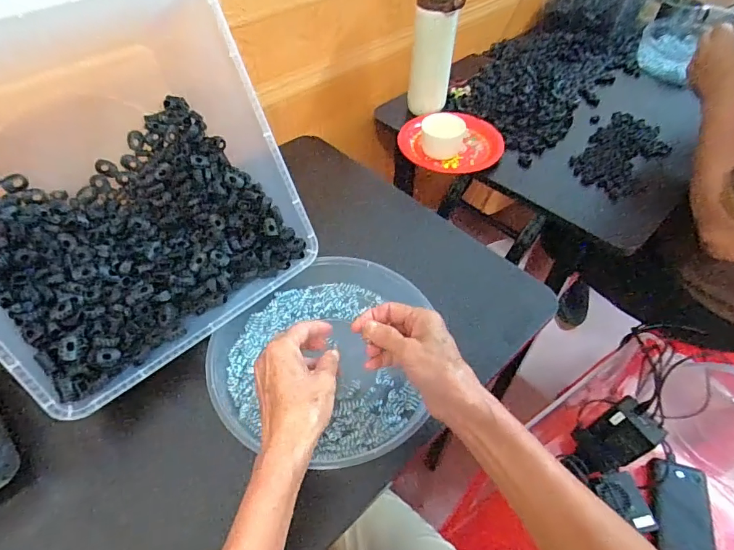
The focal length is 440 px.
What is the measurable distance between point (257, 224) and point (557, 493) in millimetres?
390

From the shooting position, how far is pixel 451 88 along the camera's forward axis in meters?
0.834

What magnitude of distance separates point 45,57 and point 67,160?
174mm

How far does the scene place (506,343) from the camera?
0.600 metres

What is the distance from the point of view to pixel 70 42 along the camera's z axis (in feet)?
1.443

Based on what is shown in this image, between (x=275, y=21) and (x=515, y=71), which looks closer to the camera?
(x=275, y=21)

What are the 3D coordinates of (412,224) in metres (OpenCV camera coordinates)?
(0.072, -0.080, 0.691)

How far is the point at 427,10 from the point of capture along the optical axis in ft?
2.155

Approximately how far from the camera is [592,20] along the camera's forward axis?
0.951 metres

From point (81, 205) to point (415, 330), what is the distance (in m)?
0.383

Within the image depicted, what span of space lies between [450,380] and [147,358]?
29.4 centimetres

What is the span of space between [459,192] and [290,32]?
1.410ft

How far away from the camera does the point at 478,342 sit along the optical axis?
638 mm

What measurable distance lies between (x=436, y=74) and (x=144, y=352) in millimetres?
603

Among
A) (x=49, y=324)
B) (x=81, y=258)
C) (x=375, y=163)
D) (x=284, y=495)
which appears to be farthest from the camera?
(x=375, y=163)

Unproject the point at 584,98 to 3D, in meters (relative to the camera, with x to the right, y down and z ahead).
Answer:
(0.411, -0.334, 0.828)

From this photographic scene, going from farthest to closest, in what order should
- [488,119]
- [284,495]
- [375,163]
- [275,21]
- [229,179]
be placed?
1. [375,163]
2. [488,119]
3. [275,21]
4. [229,179]
5. [284,495]

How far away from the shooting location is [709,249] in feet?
2.045

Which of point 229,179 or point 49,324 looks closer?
point 49,324

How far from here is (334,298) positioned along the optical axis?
0.519 m

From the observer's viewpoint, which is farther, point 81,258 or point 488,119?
point 488,119

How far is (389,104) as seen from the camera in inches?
32.30

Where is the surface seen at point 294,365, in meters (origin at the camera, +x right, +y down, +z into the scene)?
(-0.057, 0.070, 0.341)
